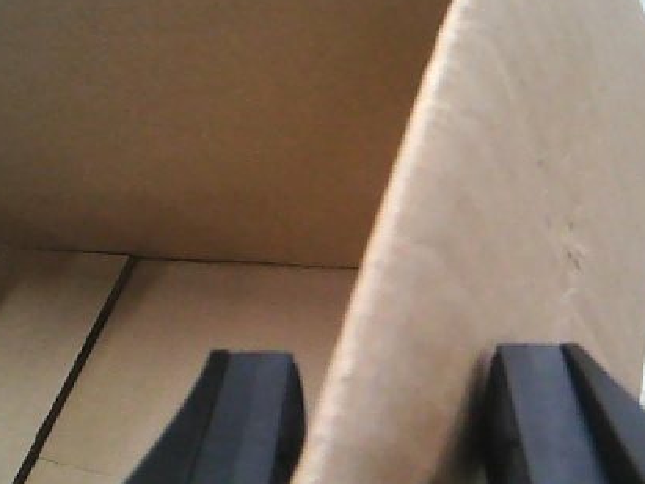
The camera sees the box at (198, 41) at a depth of 26.0 centimeters.
Straight-line distance, the surface at (386, 126) to the box at (198, 41): 7.4 centimeters.
Measured in 3D, the distance from the surface at (396, 431) to the surface at (443, 404) is 1.1 centimeters.
The camera's distance to the surface at (405, 414) comes out to 9.3 centimeters.
